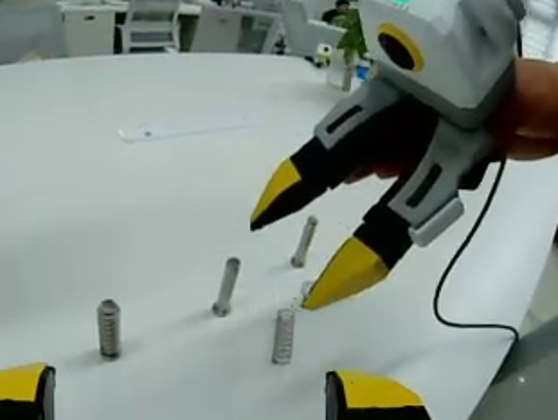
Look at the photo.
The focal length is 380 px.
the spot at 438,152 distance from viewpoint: 18.5 cm
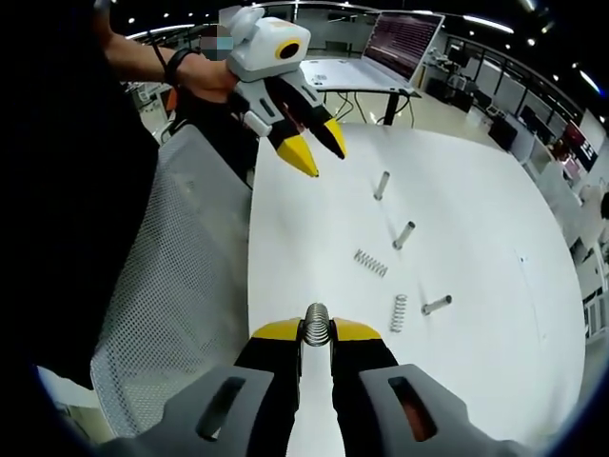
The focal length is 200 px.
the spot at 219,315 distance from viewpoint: 24.1 cm
